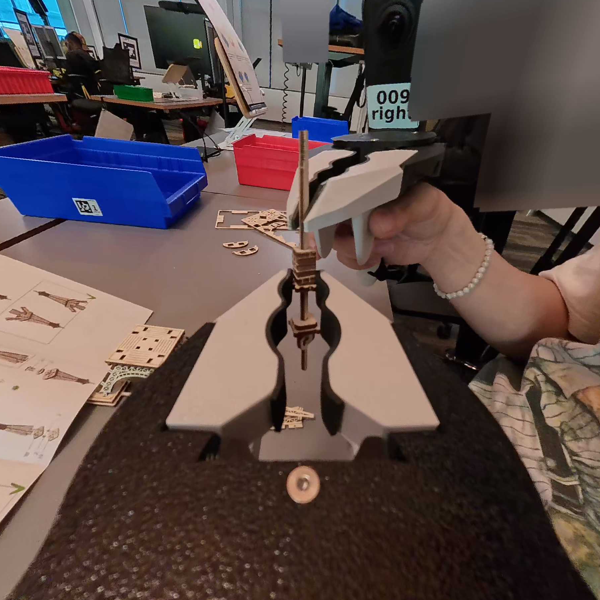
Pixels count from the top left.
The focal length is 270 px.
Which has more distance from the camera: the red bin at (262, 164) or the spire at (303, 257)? the red bin
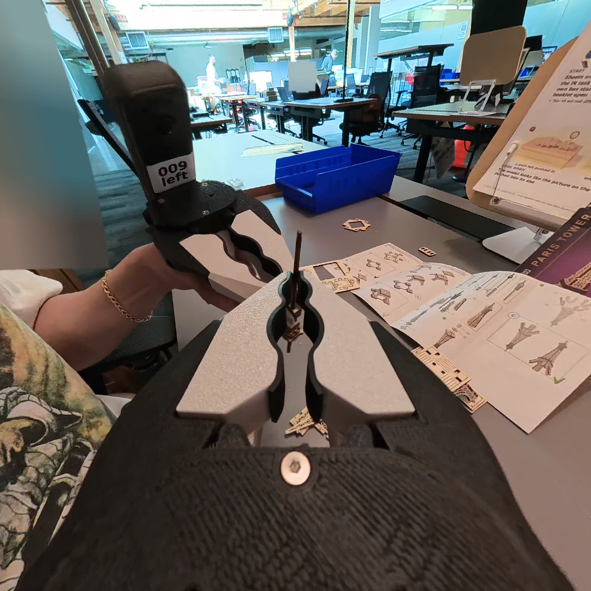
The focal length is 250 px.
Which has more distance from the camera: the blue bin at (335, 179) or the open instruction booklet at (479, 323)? the blue bin
